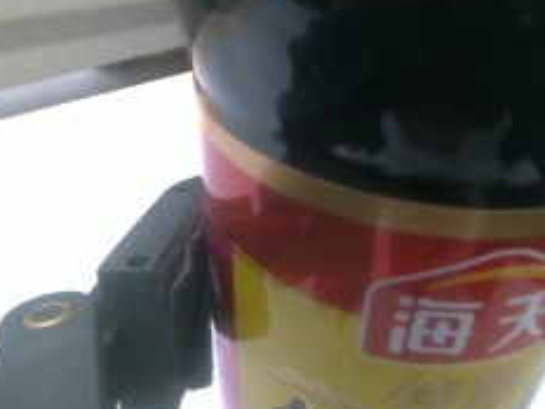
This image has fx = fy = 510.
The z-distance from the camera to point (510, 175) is 4 centimeters.
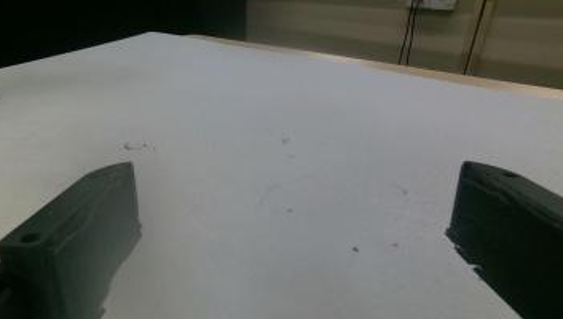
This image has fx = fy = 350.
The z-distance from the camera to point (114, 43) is 59 centimeters.
